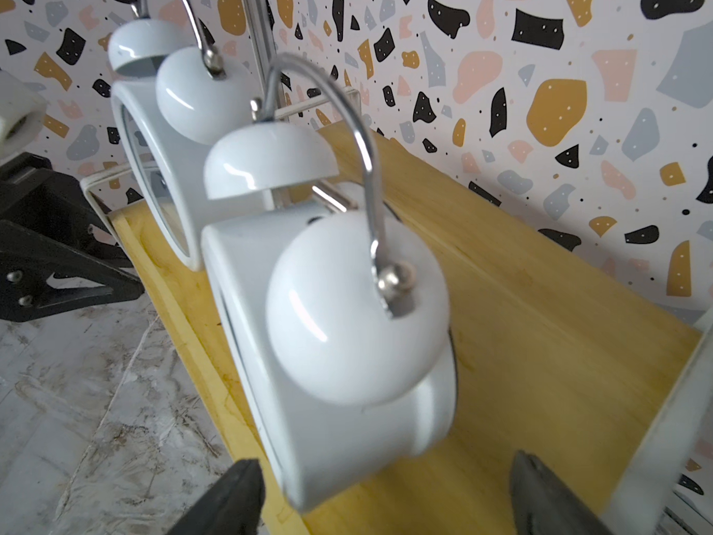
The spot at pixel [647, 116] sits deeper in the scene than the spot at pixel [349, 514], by 15 centimetres.
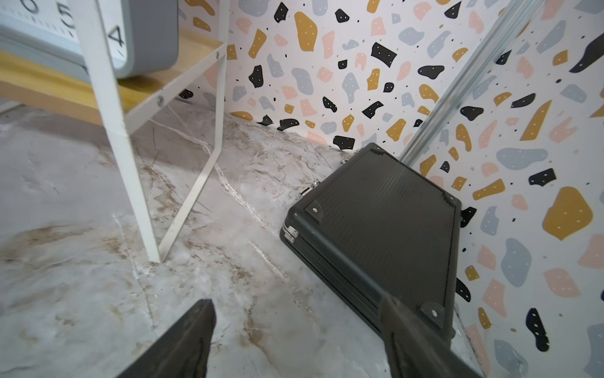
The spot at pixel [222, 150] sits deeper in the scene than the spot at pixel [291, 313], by 15 centimetres.
